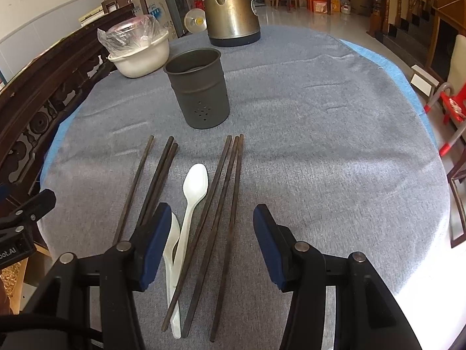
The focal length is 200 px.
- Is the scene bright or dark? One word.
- Bright
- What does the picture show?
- Black gripper fingers reach over a grey cloth-covered table with dark chopsticks, white spoons, a dark grey utensil holder and a white bowl holding a clear plastic bag.
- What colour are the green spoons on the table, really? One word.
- White
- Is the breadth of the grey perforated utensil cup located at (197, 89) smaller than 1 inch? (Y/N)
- N
